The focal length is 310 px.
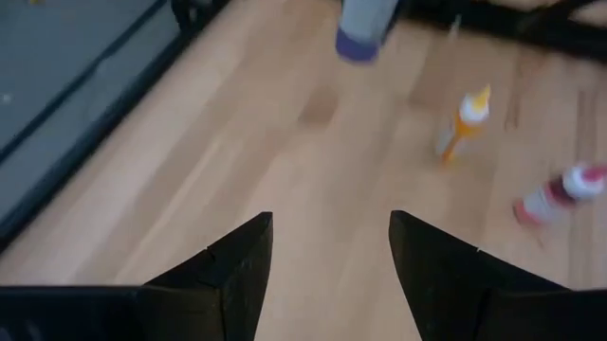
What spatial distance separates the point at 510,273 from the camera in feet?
0.21

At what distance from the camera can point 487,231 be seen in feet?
1.21

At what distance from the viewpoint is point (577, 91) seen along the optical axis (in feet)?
1.53

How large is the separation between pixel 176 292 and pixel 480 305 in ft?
0.18

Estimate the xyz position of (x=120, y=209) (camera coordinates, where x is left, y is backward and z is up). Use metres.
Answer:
(0.239, -0.392, -0.047)

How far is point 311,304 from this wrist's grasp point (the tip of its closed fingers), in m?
0.26

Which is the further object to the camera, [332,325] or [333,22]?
[333,22]

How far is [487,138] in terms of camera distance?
0.43m

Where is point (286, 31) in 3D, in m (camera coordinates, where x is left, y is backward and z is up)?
(0.035, -0.549, 0.255)

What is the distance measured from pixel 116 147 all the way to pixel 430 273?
477 mm

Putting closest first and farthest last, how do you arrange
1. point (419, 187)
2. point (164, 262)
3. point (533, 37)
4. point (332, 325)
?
point (332, 325), point (164, 262), point (419, 187), point (533, 37)

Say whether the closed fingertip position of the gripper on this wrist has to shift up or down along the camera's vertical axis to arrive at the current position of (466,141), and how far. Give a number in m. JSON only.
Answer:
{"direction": "up", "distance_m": 0.058}

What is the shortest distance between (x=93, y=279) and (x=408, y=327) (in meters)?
0.36

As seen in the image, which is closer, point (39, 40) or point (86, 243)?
point (86, 243)

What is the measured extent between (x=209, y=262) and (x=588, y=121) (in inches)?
22.75

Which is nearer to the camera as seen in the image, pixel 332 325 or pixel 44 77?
pixel 332 325

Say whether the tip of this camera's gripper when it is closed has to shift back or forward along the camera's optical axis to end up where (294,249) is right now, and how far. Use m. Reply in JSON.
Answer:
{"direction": "forward", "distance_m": 0.254}

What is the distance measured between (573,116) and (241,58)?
0.52 m

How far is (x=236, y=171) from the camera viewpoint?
16.36 inches

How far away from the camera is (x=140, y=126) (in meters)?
0.46

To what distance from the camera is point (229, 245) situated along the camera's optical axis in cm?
7.7

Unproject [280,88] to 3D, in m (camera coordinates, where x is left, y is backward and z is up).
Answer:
(0.041, -0.485, 0.135)

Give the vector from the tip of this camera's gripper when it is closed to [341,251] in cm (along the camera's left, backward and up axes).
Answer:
(-3.2, -25.2, -7.3)

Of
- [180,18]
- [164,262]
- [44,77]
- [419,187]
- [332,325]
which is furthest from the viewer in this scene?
[44,77]

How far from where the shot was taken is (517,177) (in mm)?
402

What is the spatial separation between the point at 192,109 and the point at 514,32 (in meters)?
0.54

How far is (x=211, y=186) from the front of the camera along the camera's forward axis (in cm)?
40.6
